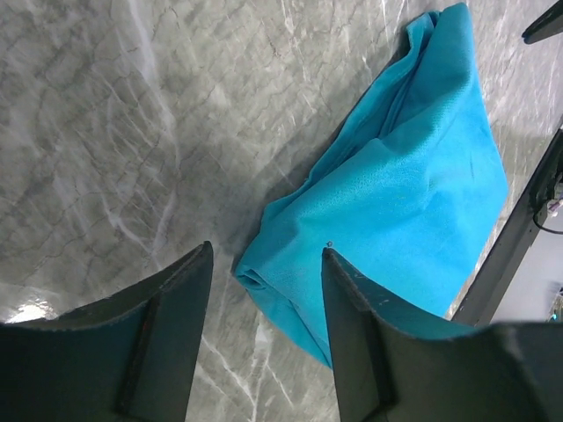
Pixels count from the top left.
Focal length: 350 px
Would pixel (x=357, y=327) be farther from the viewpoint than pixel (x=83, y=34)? Nope.
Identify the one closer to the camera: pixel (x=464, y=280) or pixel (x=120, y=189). Pixel (x=120, y=189).
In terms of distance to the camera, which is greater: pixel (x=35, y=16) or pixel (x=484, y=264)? It would be pixel (x=484, y=264).
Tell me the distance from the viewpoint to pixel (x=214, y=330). About 0.188 metres from the camera.
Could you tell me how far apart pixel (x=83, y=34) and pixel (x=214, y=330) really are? ~0.148 metres
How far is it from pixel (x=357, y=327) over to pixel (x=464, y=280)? Estimated: 0.238 metres.
